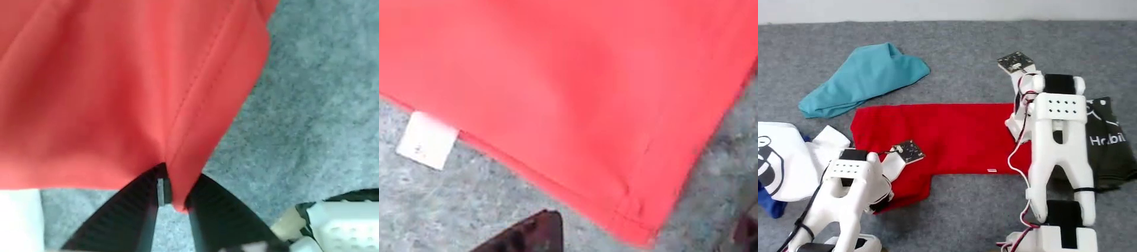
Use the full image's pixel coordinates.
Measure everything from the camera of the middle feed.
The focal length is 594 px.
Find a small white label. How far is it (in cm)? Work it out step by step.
Position in the image: (427, 141)
Edge pixels: (404, 131), (449, 151)
Size in the image = sqrt((449 - 404)**2 + (151 - 131)**2) = 49 px
Physical size ~ 1.7 cm
Distance from the camera = focal length * physical size / size in the image = 594 * 1.7 / 49 = 20.6 cm
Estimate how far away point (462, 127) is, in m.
0.208
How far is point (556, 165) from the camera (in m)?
0.214
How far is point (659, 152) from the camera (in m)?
0.213
